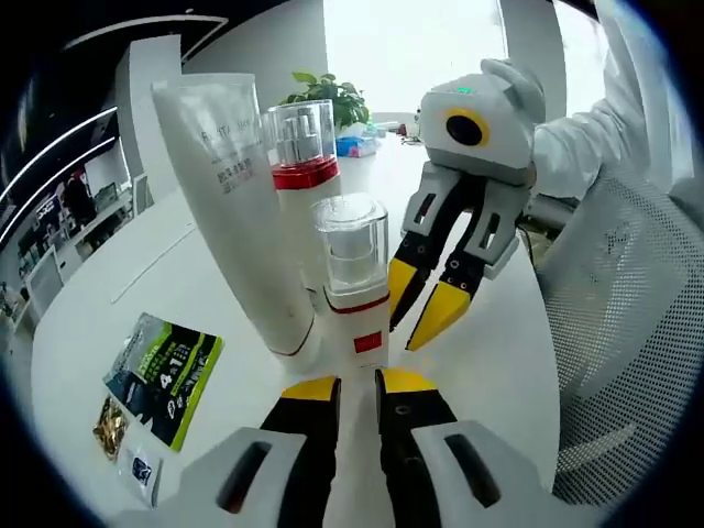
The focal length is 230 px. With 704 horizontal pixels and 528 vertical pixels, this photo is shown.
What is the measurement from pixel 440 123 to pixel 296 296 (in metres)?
0.135

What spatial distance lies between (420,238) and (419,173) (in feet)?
1.434

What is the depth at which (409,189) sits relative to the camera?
43.2cm

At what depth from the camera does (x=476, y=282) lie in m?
0.124

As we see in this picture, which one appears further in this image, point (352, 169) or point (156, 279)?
point (352, 169)

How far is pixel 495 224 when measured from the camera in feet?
0.423

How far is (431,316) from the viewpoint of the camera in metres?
0.128

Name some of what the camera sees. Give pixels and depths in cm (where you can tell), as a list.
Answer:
- small clear-capped pump bottle (355, 288)
- white table (165, 275): 27.0 cm
- tall white tube (235, 198): 8.0 cm

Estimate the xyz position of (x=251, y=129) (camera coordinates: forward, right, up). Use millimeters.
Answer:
(84, -47, 60)

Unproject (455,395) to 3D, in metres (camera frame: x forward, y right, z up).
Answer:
(0.133, 0.069, -0.091)

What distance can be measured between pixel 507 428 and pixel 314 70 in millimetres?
2769

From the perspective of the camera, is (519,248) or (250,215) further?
(519,248)

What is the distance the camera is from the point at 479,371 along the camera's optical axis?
14.4 centimetres

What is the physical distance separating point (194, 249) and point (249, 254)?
1.062ft

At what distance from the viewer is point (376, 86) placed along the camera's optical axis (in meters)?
1.784

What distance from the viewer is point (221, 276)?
0.257 meters

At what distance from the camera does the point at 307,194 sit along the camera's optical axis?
4.76 inches

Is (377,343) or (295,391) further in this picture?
(377,343)
